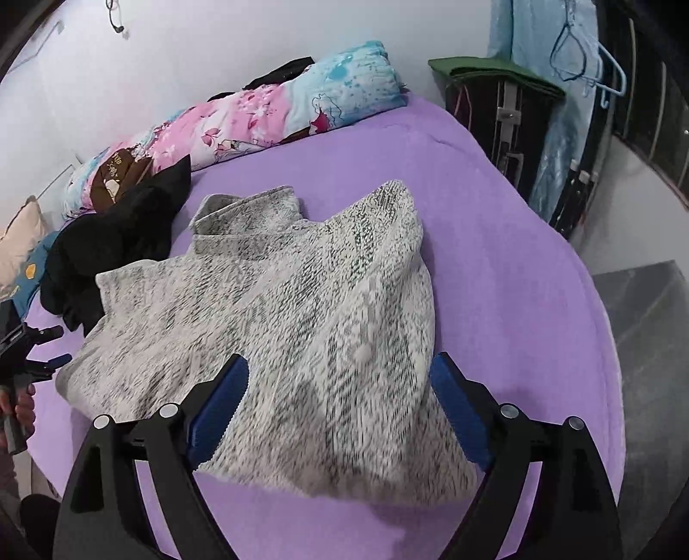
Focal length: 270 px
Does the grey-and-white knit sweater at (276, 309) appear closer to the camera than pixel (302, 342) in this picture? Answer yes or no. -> No
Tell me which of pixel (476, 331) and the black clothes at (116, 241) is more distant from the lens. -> The black clothes at (116, 241)
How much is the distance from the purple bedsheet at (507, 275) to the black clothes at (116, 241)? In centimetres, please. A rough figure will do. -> About 62 cm
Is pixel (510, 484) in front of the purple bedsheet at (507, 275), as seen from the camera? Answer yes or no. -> Yes
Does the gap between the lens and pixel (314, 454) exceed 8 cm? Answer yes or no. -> Yes
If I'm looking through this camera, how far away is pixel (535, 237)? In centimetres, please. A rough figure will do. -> About 23 cm
